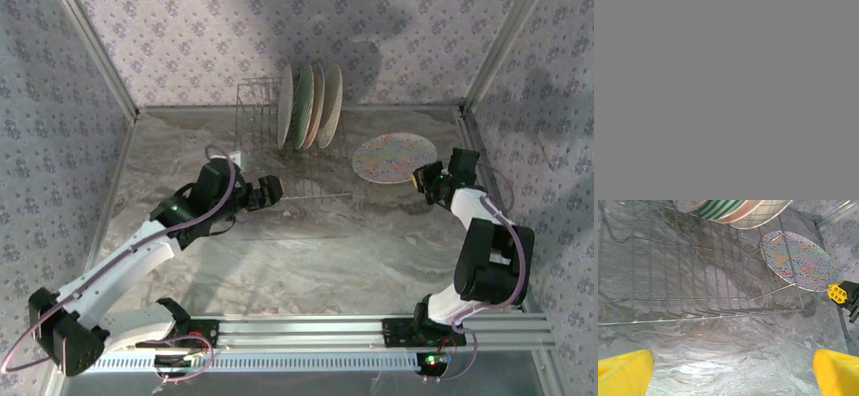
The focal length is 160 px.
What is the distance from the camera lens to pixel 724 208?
307 millimetres

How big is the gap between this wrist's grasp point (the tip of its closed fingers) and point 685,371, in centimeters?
22.9

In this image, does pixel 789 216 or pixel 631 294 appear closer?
pixel 631 294

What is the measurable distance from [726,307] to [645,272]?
7.02 inches

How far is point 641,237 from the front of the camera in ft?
0.981

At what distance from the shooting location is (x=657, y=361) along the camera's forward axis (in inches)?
10.45

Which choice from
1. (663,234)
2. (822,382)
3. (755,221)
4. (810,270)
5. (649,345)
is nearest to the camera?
(822,382)

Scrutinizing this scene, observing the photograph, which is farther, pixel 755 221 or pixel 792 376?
pixel 792 376

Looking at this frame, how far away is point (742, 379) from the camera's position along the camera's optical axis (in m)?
0.337

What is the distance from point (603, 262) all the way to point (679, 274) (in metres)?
0.124

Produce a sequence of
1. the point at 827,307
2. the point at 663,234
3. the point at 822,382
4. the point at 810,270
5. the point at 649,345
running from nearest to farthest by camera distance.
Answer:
the point at 822,382
the point at 649,345
the point at 663,234
the point at 810,270
the point at 827,307

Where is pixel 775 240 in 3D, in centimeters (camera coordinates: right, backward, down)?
(14.0, -49.6, -17.9)

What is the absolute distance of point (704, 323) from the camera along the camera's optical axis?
326 mm

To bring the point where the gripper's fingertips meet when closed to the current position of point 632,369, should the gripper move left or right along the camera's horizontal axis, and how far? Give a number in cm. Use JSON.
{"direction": "left", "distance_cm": 4.8}

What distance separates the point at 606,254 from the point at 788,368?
1.516ft

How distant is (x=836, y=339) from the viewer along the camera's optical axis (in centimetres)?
56.1

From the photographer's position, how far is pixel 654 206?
33.4 centimetres

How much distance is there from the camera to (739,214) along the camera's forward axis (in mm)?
298

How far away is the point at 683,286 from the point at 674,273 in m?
0.032

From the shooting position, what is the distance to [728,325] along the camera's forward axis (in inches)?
13.87

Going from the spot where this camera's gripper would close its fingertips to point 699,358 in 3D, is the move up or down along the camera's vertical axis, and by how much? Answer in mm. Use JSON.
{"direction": "down", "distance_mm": 79}

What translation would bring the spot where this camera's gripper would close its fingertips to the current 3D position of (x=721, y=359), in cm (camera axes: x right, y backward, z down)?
(-2.0, -23.1, 8.9)

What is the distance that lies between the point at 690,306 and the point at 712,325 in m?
0.060

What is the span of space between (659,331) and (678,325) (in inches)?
1.34

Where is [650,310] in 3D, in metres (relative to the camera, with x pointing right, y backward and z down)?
(-0.141, -0.280, 0.021)

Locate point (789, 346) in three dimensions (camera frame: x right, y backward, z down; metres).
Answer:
(0.160, -0.432, 0.130)

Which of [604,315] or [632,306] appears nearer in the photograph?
[604,315]
